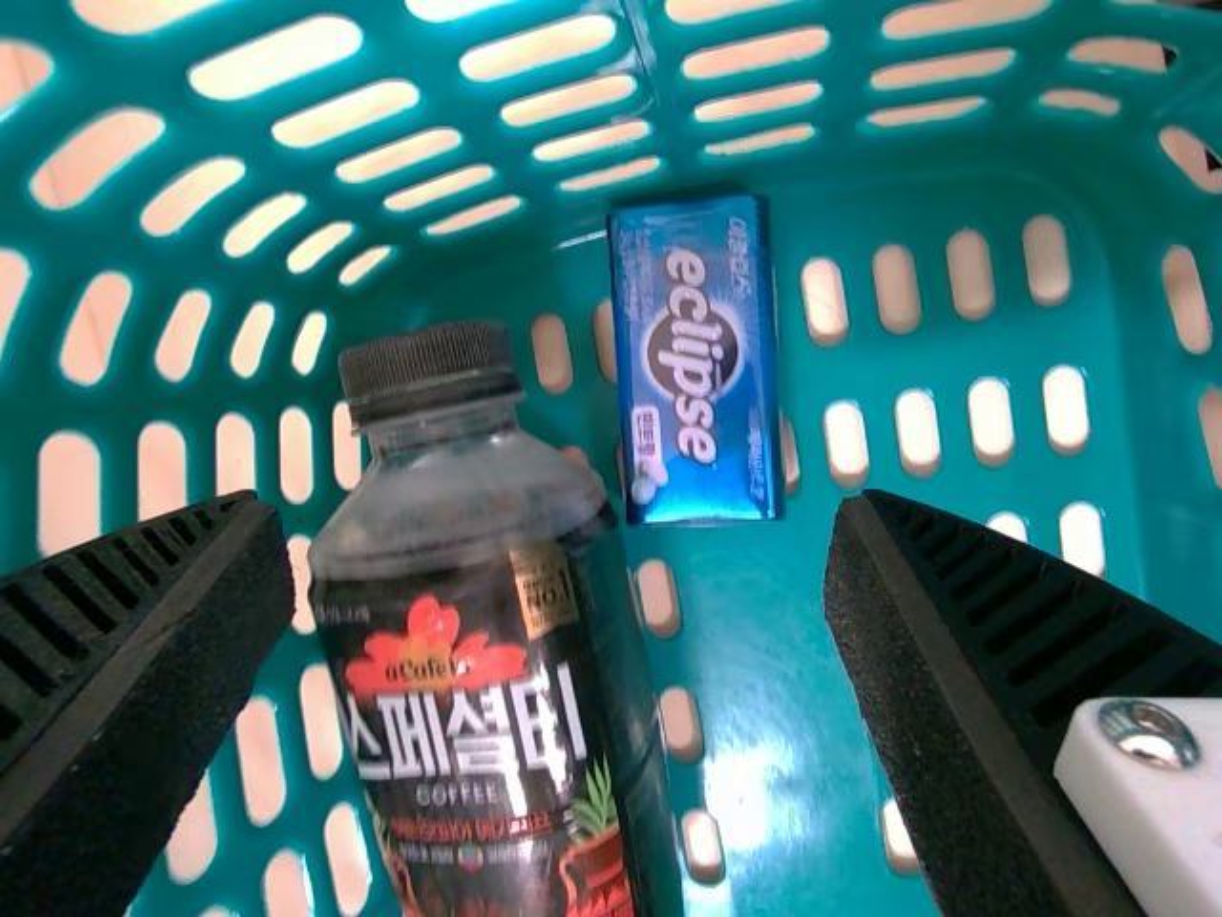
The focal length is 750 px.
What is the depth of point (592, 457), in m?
0.21
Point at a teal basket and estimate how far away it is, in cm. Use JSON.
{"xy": [982, 170], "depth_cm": 18.3}
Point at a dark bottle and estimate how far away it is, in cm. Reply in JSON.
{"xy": [472, 600], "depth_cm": 14.8}
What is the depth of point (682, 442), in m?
0.18
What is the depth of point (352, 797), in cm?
17.9
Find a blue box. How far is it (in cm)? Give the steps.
Location: (690, 262)
Endpoints: (688, 202), (706, 520)
Size in pixels = sqrt((706 - 688)^2 + (520 - 202)^2) = 319 px
Real size: about 7.6 cm
Depth = focal length * real size / size in pixels = 750 * 7.6 / 319 = 17.9 cm
